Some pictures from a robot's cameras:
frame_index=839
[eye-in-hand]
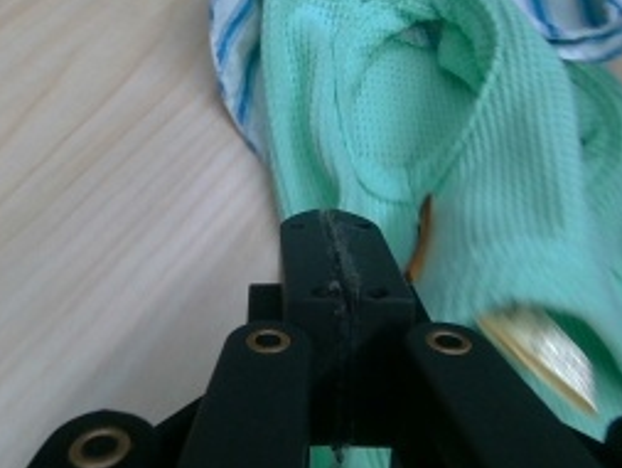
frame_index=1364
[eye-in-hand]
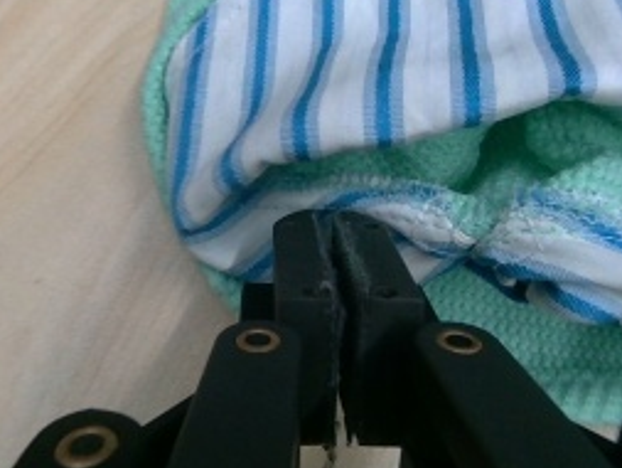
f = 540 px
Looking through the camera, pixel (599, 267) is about 8.8 centimeters away.
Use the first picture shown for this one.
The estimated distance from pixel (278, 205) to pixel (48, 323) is 7.2 centimeters.
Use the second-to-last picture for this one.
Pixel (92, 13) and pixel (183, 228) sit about 9.2 centimeters from each other.
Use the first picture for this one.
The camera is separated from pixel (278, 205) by 16.2 centimeters.
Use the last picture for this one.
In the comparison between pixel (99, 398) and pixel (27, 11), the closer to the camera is pixel (99, 398).
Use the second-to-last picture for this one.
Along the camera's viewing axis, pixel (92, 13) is 18.5 centimeters out.
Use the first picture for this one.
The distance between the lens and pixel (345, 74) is 17.3 centimeters.
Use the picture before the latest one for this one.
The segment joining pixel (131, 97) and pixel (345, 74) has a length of 7.1 centimeters.
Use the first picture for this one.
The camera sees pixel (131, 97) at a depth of 17.2 centimeters.
